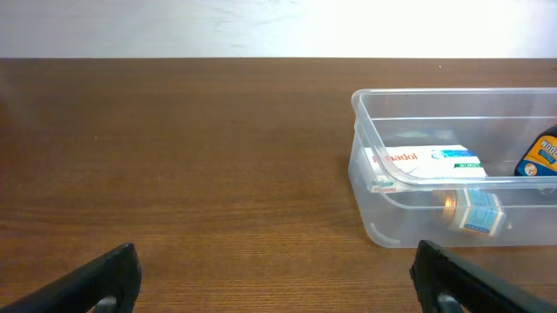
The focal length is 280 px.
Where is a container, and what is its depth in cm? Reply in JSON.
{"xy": [492, 121], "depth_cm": 31.0}
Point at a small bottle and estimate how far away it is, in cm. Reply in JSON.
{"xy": [536, 164], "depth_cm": 29.0}
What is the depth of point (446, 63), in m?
0.59
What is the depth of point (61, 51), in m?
0.57
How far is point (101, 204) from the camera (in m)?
0.29
